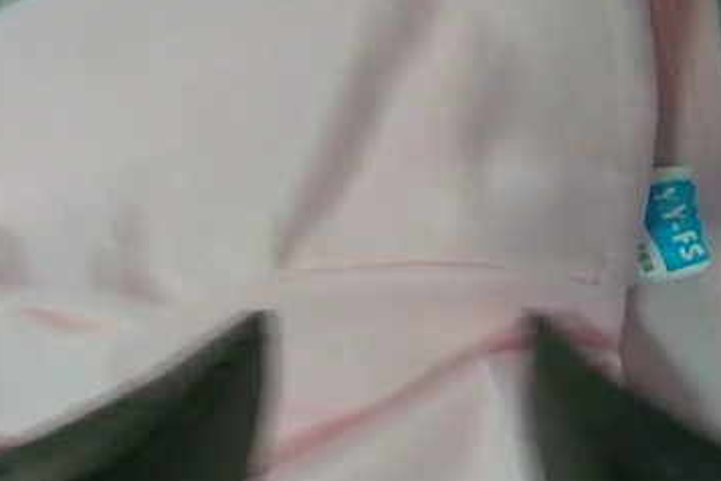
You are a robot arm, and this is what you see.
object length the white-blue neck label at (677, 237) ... 26 mm.
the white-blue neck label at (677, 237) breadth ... 12 mm.
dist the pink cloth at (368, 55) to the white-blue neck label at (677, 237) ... 83 mm.
